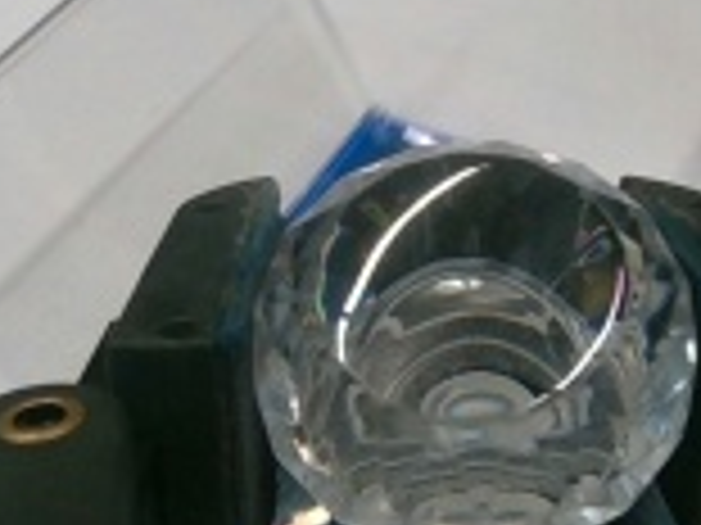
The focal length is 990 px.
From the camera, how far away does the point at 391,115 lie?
33.2 centimetres

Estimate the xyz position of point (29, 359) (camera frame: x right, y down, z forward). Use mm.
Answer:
(-92, 28, 286)

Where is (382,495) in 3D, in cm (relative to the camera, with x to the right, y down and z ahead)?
(0.3, 2.1, 8.8)

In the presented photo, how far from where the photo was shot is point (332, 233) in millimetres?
102

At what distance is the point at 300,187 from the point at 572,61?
10.7 centimetres

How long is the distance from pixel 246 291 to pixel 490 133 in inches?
9.36

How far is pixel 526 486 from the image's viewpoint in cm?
8.9

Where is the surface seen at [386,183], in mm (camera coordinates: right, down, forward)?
(4, -8, 103)

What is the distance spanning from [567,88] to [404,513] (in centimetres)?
26.4

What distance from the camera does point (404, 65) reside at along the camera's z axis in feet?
1.140

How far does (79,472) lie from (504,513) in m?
0.038

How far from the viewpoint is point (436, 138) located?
1.035 ft

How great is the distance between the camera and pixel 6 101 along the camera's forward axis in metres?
0.226

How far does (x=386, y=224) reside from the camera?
10.3 centimetres

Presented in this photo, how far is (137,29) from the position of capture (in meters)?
0.251

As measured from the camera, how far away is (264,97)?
0.952ft
